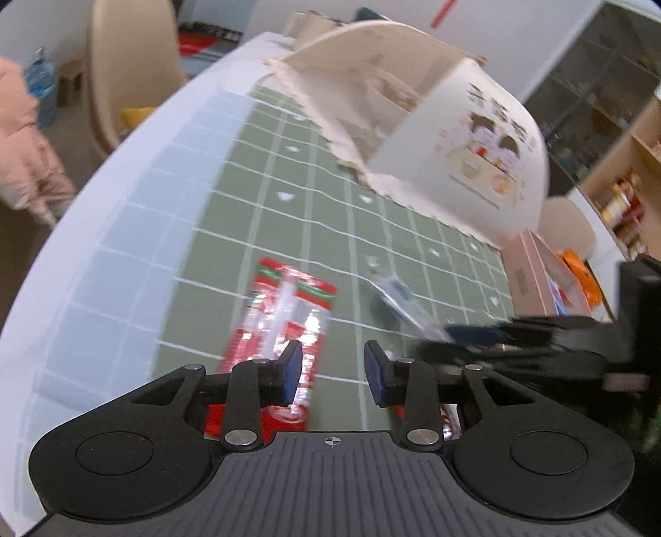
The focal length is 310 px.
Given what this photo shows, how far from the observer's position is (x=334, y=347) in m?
0.222

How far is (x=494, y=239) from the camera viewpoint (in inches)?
18.20

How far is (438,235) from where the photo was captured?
1.280ft

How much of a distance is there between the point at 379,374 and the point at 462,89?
1.467 feet

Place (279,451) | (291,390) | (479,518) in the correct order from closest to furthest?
(479,518)
(279,451)
(291,390)

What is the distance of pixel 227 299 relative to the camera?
20.5 cm

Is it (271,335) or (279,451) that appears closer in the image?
(279,451)

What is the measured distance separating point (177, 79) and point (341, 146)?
75.8 cm

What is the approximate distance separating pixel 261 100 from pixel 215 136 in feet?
0.488

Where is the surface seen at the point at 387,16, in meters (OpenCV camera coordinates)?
(0.322, -1.461, 1.288)

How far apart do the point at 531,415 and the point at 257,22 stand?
2.040 meters

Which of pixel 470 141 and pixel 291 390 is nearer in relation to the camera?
pixel 291 390

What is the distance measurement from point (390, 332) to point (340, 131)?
31.0 cm

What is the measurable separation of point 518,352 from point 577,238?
4.375ft

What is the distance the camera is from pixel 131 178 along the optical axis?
220 mm

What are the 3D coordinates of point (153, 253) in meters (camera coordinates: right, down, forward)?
(-0.127, -0.014, 0.196)

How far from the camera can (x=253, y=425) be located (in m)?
0.065

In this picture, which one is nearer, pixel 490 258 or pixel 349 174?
pixel 349 174

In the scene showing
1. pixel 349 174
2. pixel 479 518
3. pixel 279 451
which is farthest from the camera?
pixel 349 174

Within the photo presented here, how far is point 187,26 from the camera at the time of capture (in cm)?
247.1

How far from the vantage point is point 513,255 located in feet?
1.434

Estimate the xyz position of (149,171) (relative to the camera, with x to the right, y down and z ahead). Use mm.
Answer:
(-165, -92, 234)

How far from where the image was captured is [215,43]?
254.3 centimetres
